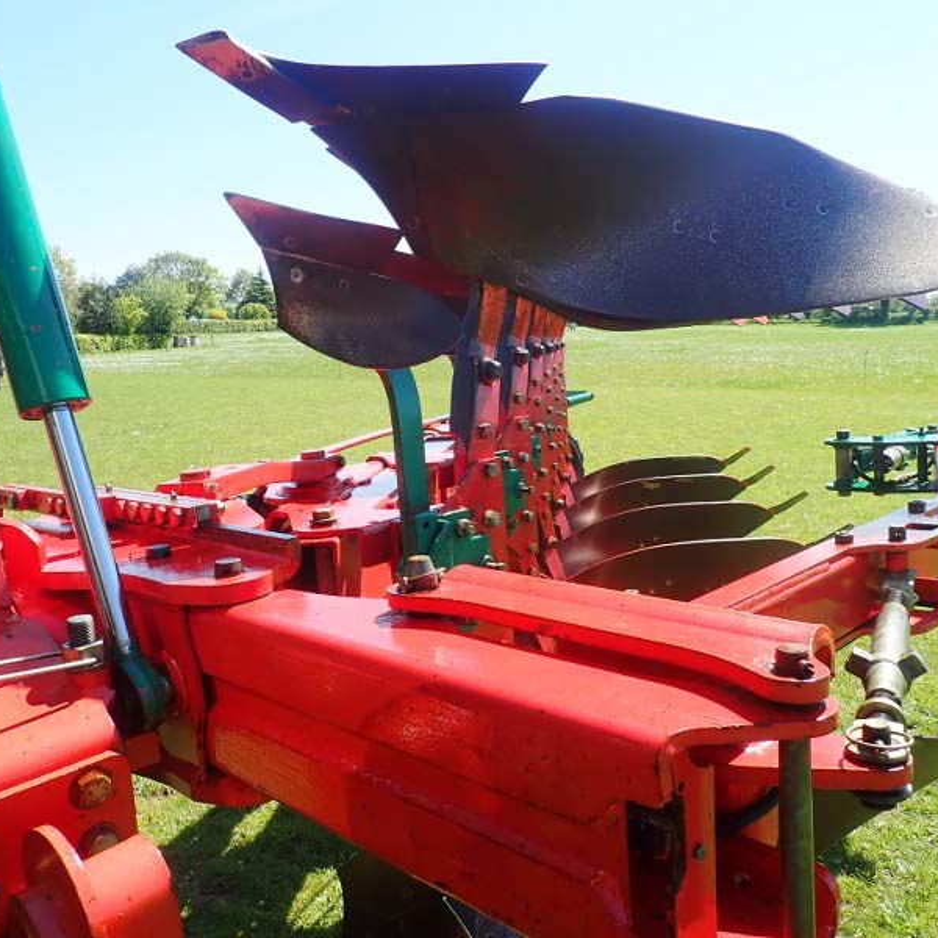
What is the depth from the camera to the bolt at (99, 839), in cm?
100.0
